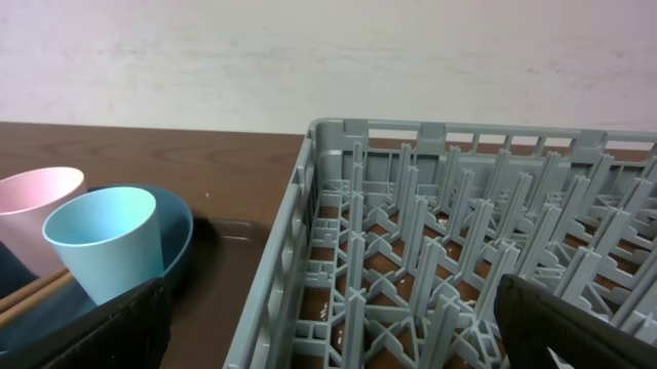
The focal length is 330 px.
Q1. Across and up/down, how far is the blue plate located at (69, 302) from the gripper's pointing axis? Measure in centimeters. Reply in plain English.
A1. You'd move 22.2cm left and 14.1cm down.

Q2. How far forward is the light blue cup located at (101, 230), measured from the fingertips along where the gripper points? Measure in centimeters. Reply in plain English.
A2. 16.8cm.

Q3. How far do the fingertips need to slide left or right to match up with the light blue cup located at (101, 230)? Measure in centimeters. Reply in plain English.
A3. 19.4cm left.

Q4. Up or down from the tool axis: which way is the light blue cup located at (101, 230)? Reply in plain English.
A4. Move the gripper down.

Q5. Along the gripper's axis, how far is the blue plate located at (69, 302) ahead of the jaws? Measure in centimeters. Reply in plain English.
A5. Approx. 14.2cm.

